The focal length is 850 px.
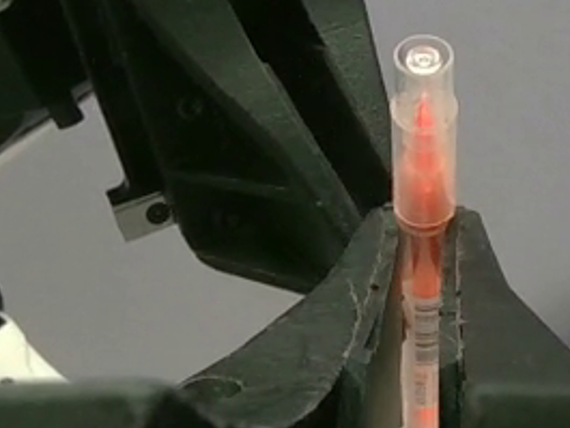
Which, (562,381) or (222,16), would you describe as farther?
(222,16)

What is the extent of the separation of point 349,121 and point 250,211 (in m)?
0.035

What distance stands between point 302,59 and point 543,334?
115 mm

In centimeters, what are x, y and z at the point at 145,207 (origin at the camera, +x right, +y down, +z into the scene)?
(-3.5, -0.2, 22.8)

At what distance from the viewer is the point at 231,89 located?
0.178 meters

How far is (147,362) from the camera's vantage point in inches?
31.65

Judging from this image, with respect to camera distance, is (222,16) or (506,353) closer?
(506,353)

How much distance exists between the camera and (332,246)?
0.172 metres

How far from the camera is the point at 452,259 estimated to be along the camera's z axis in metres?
0.115

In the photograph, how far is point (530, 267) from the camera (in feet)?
2.496

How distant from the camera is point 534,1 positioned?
26.56 inches

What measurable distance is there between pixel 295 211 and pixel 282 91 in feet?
0.083

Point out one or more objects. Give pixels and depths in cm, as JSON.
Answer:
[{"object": "highlighter", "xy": [422, 149], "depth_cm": 11.8}]

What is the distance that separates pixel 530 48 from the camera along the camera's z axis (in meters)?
0.689

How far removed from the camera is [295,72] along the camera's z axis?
7.61 inches

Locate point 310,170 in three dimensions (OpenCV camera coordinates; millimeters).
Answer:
(5, -9, 171)

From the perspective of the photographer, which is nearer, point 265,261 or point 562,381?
point 562,381

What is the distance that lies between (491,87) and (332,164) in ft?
1.796
